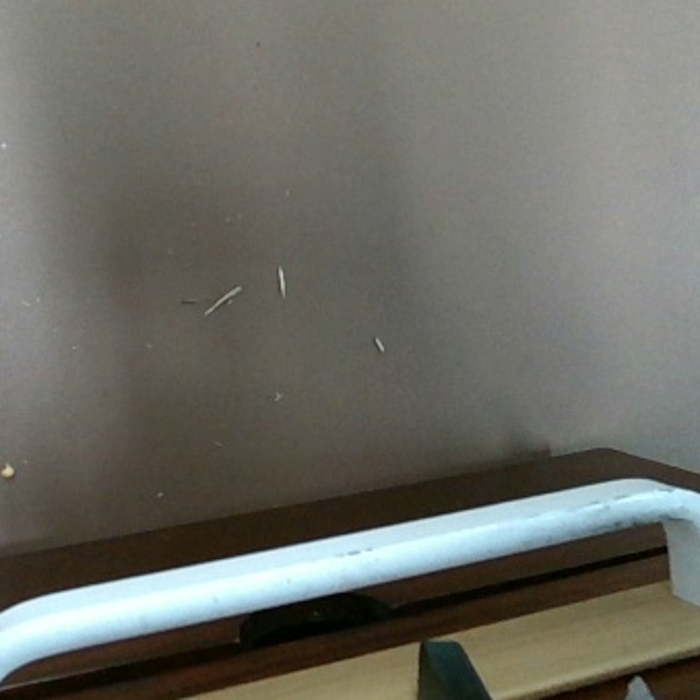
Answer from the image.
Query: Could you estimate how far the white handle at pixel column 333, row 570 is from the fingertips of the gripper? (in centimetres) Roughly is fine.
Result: 4 centimetres.
